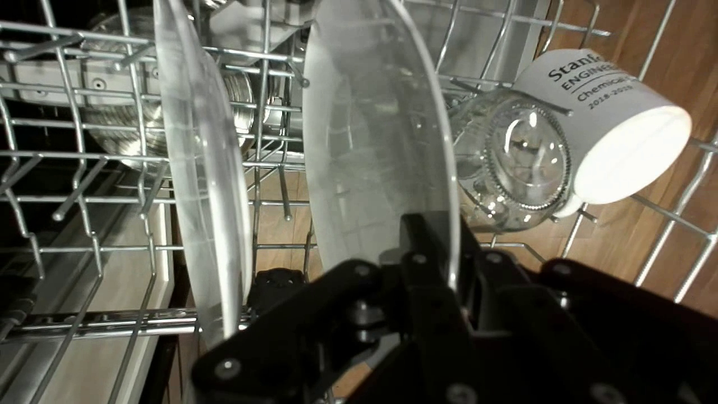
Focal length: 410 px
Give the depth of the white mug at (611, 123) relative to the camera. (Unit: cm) 25.5cm.
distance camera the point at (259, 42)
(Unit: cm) 31.0cm.
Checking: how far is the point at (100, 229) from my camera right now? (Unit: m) 0.512m.
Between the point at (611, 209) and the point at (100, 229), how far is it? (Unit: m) 1.287m.
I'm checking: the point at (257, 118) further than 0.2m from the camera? Yes.
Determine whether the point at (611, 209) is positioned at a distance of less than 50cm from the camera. No.
